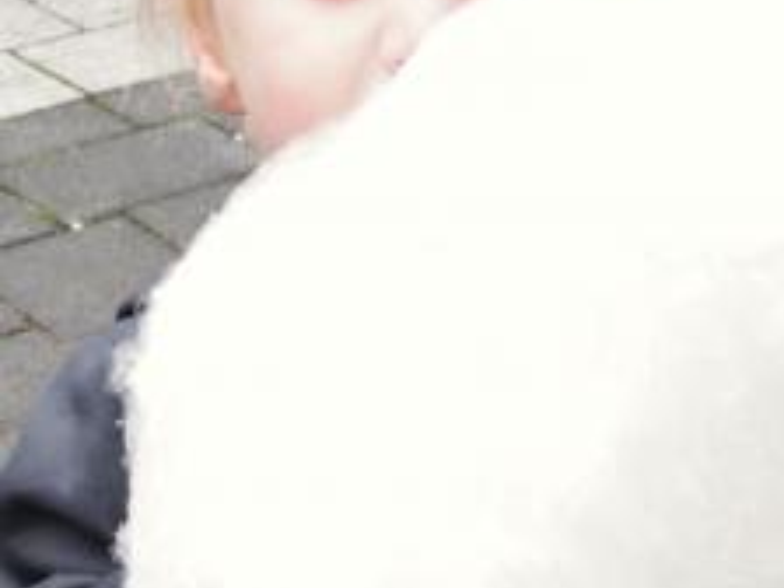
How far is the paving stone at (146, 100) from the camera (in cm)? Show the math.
Endpoints: (92, 104), (194, 86)
True size ≈ 16.6 cm
Size in the image = √((194 − 92)² + (104 − 86)²) = 104 px
Focal length ≈ 3400 px
Depth = focal length × true size / size in the image = 3400 × 16.6 / 104 = 542.7 cm
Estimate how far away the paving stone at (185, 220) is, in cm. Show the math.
Endpoints: (227, 181), (167, 246)
True size ≈ 13.0 cm
Size in the image = √((227 − 167)² + (246 − 181)²) = 88 px
Depth = focal length × true size / size in the image = 3400 × 13.0 / 88 = 502.3 cm
